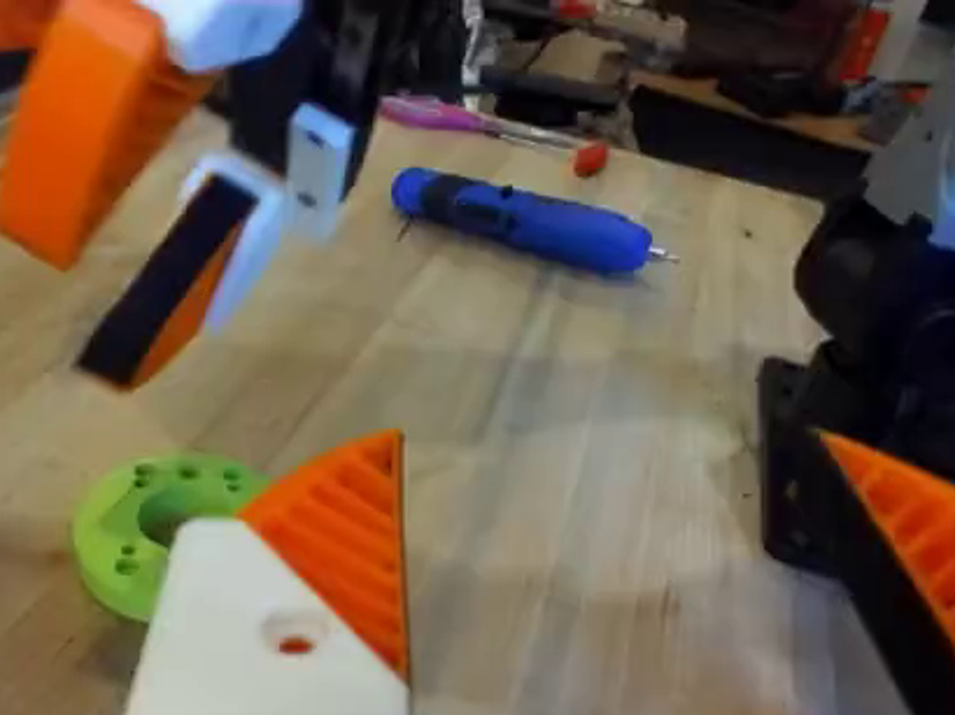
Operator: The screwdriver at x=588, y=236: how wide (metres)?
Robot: roughly 0.041 m
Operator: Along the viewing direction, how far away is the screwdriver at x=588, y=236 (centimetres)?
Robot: roughly 63.6 cm
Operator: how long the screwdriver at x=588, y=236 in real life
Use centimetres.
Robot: roughly 23.9 cm
